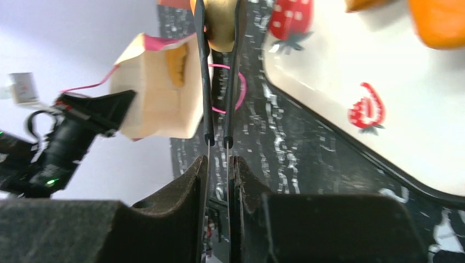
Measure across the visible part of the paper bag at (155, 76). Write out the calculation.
Physical size: about 18.2 cm
Endpoints: (154, 37), (157, 135)
Size in the image = sqrt((157 - 154)^2 + (135 - 37)^2) = 98 px
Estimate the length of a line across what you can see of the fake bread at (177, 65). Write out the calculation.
Physical size: about 4.0 cm
Endpoints: (166, 65), (185, 65)
Size in the image = 185 - 166 = 19 px
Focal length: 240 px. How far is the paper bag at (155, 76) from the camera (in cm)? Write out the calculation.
Depth = focal length * physical size / size in the image = 240 * 18.2 / 98 = 44.6 cm
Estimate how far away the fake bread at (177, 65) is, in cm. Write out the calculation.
Depth = focal length * physical size / size in the image = 240 * 4.0 / 19 = 50.5 cm
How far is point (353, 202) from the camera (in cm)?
3.4
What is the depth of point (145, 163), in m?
0.817
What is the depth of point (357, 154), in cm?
21.8
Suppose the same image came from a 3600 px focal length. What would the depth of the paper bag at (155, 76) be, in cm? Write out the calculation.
Depth = focal length * physical size / size in the image = 3600 * 18.2 / 98 = 668.6 cm
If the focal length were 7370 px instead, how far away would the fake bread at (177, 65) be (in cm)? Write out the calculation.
Depth = focal length * physical size / size in the image = 7370 * 4.0 / 19 = 1551.6 cm
